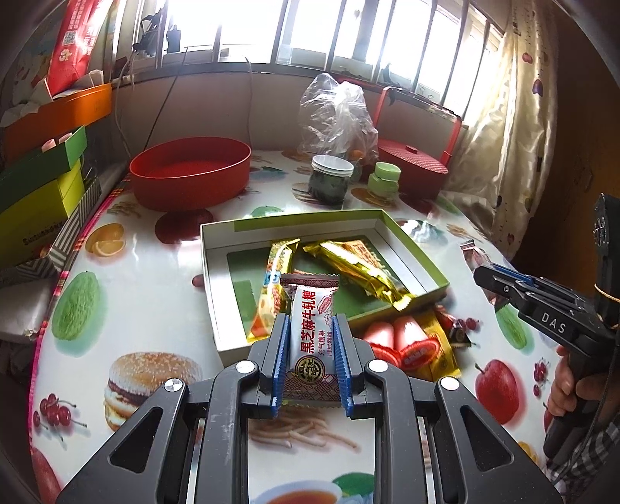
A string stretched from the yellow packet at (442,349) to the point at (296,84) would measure 599 mm.
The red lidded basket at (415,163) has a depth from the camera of 449 mm.
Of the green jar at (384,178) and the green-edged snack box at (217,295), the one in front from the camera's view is the green-edged snack box.
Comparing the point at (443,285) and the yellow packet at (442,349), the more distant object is the point at (443,285).
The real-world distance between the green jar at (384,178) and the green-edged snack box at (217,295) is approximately 351 mm.
